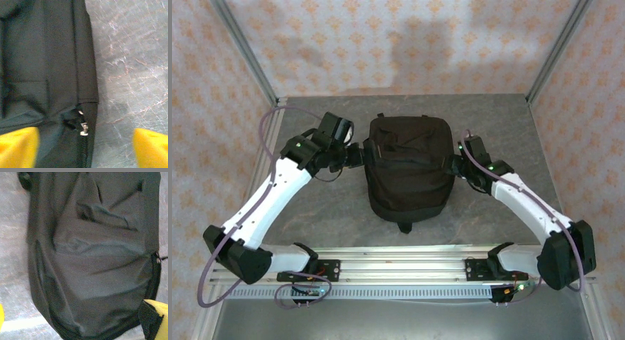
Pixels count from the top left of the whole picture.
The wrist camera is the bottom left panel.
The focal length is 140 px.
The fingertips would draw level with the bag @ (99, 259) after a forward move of 0.176 m.
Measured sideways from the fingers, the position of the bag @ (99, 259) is 0.056 m to the right.
